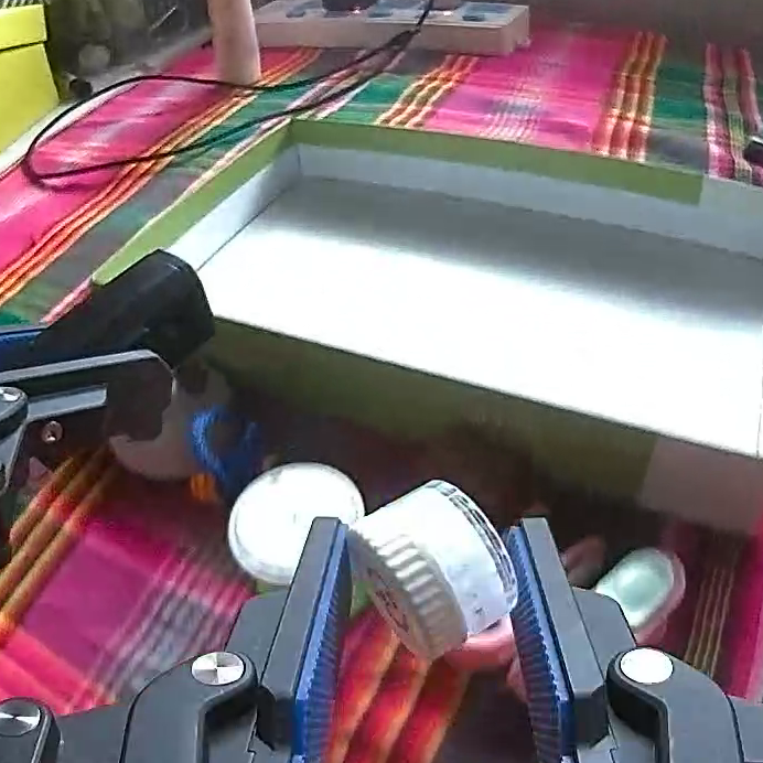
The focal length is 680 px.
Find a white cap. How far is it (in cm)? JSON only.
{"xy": [429, 561], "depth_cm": 10.1}
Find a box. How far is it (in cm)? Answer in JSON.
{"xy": [601, 312], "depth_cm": 25.2}
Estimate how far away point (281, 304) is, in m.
0.27
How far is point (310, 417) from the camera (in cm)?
22.4
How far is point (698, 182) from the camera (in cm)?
26.0
